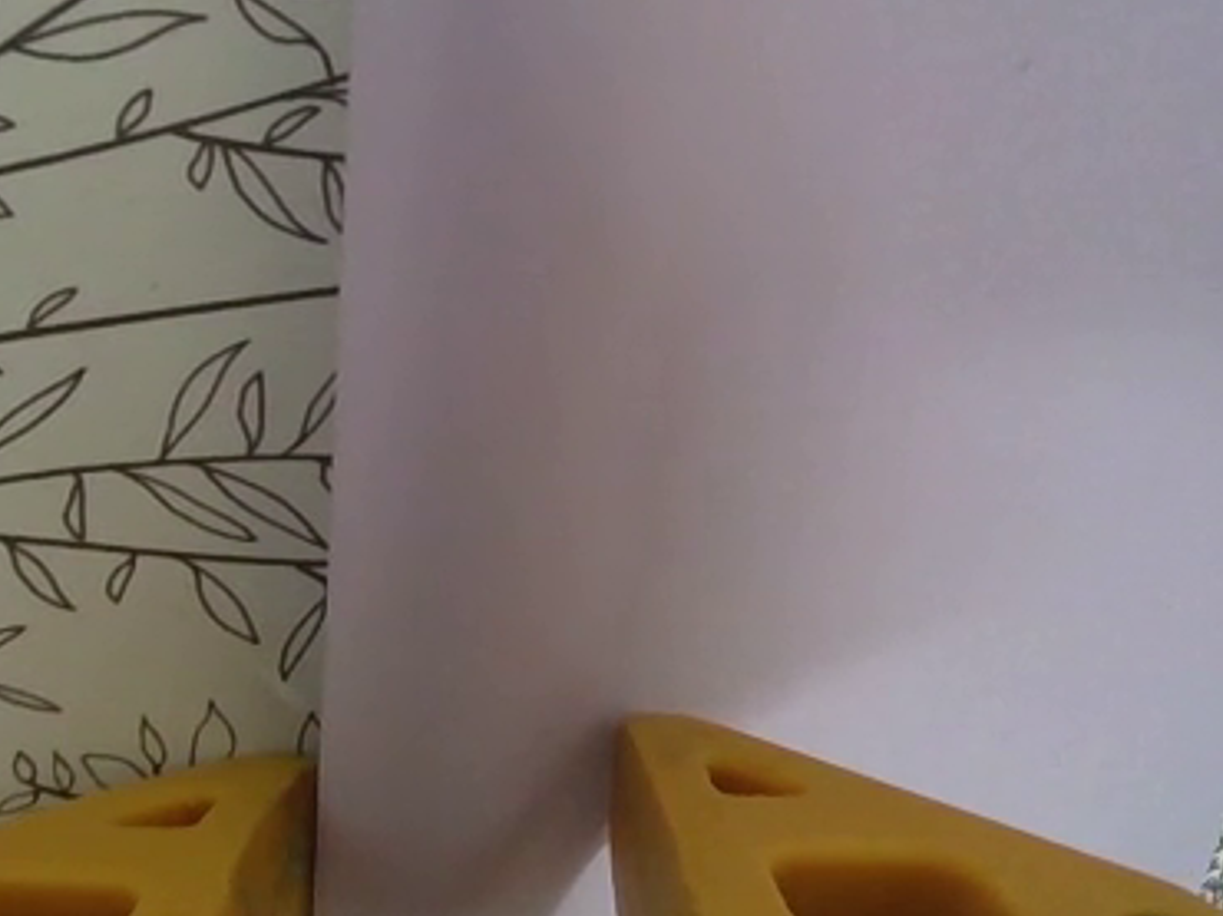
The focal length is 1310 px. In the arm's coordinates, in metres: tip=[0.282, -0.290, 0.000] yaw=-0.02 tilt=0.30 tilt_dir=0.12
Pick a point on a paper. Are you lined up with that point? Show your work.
Paper: at (927, 77)
Spot straight below the gripper: (452, 786)
Error right in the picture ≈ 0.031 m
Error up in the picture ≈ 0.050 m
Picture right, in the arm's axes = (cos(yaw), sin(yaw)) = (cos(-0.02), sin(-0.02)) = (1.000, -0.020)
Picture up, in the arm's axes = (-sin(yaw), cos(yaw)) = (0.020, 1.000)
Move = error right × picture right + error up × picture up = 0.031 × (1.000, -0.020) + 0.050 × (0.020, 1.000) = (0.032, 0.049) m
New position = tip + move = (0.282, -0.290) + (0.032, 0.049) = (0.314, -0.241) m
Distance to move = √(0.032² + 0.049²) = 0.059 m
Lined up (within 0.02 m)? 0.059 ≥ 0.02, so no
